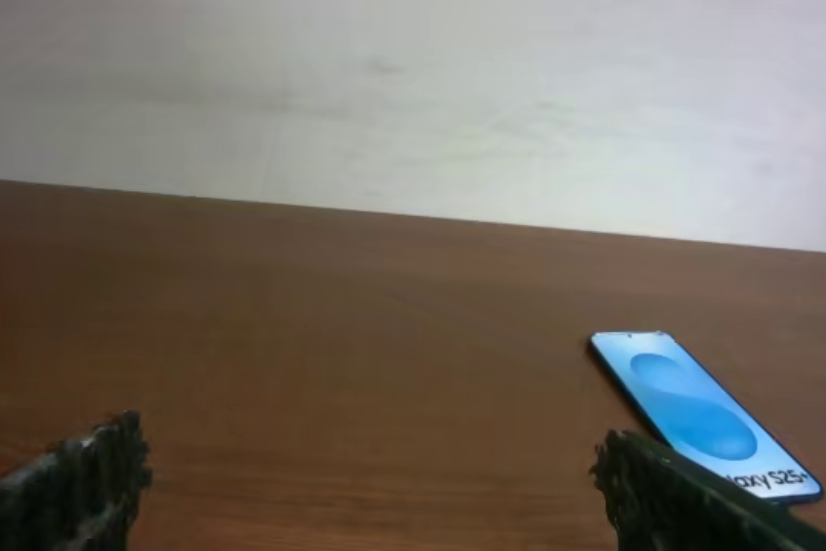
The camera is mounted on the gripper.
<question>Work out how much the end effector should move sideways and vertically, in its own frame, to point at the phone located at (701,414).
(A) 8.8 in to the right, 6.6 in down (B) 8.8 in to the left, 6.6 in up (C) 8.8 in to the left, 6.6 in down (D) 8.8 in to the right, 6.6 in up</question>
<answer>A</answer>
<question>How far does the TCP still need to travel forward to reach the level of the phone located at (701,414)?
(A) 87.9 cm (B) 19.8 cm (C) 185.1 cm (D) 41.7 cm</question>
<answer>B</answer>
